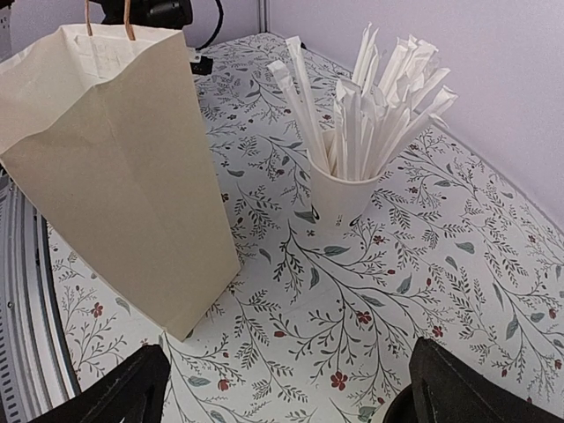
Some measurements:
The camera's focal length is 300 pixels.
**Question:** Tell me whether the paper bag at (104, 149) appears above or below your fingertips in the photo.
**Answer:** above

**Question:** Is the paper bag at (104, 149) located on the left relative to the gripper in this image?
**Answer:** yep

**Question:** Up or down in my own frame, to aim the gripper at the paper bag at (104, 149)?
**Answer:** up

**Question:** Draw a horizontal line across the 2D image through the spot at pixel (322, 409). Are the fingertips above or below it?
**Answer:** above

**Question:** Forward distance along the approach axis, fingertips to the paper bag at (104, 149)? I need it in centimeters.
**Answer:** 6.4

